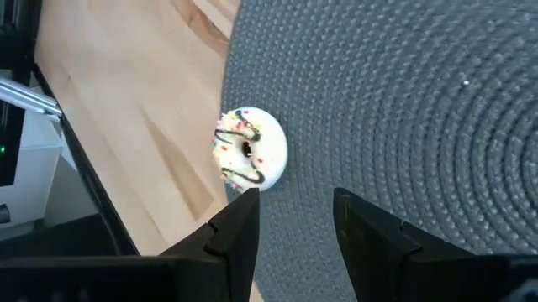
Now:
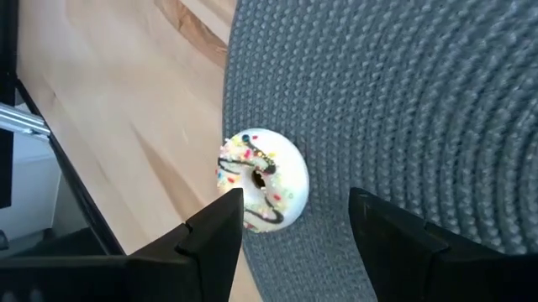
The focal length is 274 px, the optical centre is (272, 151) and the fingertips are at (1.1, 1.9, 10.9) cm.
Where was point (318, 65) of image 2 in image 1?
[300, 57]
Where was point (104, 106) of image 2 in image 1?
[116, 89]
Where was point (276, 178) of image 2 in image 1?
[260, 146]
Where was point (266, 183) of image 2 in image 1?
[252, 149]
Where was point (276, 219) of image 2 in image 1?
[259, 179]
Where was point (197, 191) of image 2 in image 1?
[195, 165]
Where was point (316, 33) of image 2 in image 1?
[300, 33]
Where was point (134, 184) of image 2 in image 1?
[137, 160]
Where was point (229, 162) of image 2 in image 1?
[224, 132]
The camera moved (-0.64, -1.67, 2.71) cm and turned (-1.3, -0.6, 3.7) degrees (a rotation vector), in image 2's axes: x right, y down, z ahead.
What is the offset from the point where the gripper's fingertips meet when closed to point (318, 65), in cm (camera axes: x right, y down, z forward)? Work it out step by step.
Match in image 1: (300, 57)
Lens distortion: small
With the camera's turn undone = (300, 57) rotated by (1.3, 0.6, -3.7) degrees = (297, 48)
Parallax in x = 297 - 318 = -21 px
Pixels from centre = 297 - 272 = 25 px
Depth = (focal length * move right - pixels from centre * move ahead) / parallax = (274 * (-0.64) - 25 * 2.71) / (-21) = (-175.36 - 67.75) / (-21) = -243.11 / (-21) = 11.6 cm
Right of the camera = (x - centre x) * depth / focal length = (318 - 272) * 11.6 / 274 = 1.9 cm
Down from the camera = (y - centre y) * depth / focal length = (65 - 151) * 11.6 / 274 = -3.6 cm
From the fingertips = (right, down, depth) - fingertips = (1.9, -3.6, 11.6) - (1.1, 1.9, 10.9) = (0.8, -5.5, 0.7) cm
Between the fingers? no
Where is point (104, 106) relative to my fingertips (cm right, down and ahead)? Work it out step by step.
Match in image 1: (116, 89)
Lens distortion: small, but the shift is too small to rely on once the turn is undone
Depth by eye ~ 23.2 cm
Right of the camera ~ -14.4 cm
Down from the camera ~ -3.9 cm
From the fingertips = (right, down, depth) - fingertips = (-14.4, -3.9, 23.2) - (1.1, 1.9, 10.9) = (-15.5, -5.8, 12.3) cm
Between the fingers? no
